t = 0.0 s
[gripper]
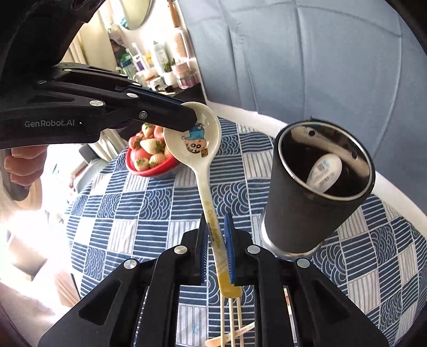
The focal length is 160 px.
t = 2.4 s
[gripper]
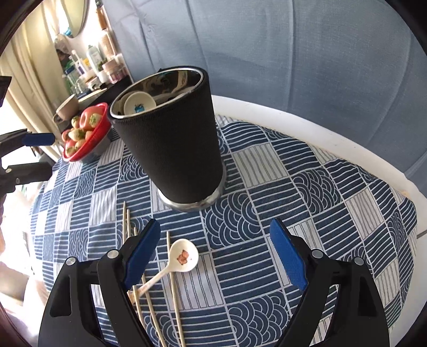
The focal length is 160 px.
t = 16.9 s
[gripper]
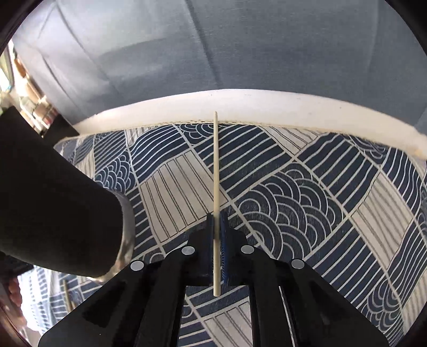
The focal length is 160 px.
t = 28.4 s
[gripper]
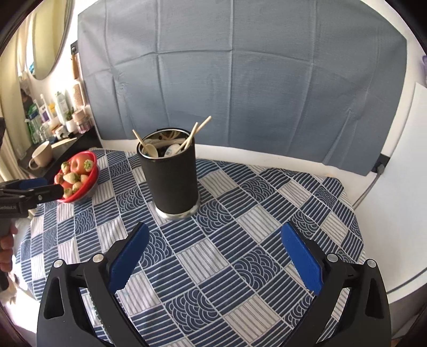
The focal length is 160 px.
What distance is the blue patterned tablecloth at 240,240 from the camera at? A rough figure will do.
About 31 cm.
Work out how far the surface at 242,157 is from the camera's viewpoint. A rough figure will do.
About 52 cm.
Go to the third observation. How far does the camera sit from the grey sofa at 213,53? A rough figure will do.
About 15 cm.
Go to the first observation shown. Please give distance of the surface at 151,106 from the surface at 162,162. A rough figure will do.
About 22 cm.
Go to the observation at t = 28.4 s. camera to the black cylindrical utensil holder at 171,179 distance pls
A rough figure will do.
About 27 cm.
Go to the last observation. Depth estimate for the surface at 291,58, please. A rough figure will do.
About 29 cm.
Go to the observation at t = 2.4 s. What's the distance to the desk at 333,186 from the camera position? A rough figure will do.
About 21 cm.
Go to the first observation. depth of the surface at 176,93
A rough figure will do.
About 52 cm.
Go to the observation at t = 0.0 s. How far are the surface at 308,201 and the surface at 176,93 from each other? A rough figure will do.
About 56 cm.
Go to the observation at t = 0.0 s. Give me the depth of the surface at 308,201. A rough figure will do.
About 11 cm.
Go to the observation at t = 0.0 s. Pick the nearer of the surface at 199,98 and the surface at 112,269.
The surface at 112,269.
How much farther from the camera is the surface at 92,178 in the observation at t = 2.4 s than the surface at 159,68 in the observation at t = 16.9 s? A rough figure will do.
11 cm.
